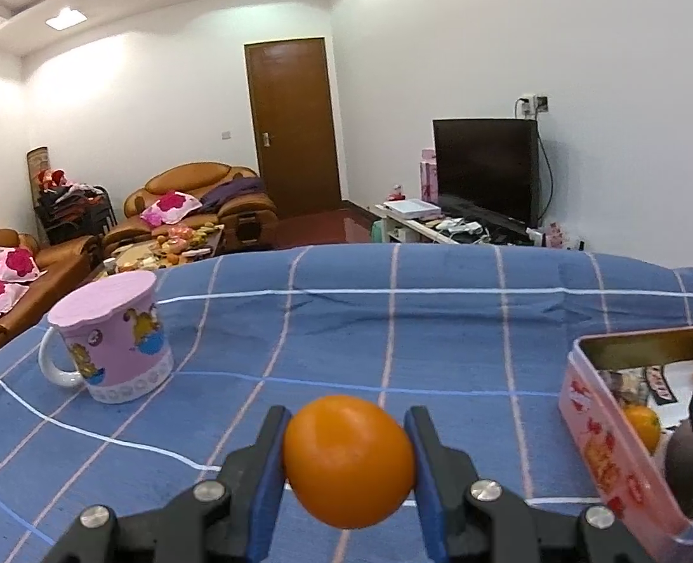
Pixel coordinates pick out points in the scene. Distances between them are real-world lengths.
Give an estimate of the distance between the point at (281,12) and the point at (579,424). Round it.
4.7 m
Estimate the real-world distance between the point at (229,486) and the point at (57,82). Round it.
5.0 m
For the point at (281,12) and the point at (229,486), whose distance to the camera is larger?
The point at (281,12)
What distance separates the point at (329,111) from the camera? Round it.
4.1 m
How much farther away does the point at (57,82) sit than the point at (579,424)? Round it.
2.8 m
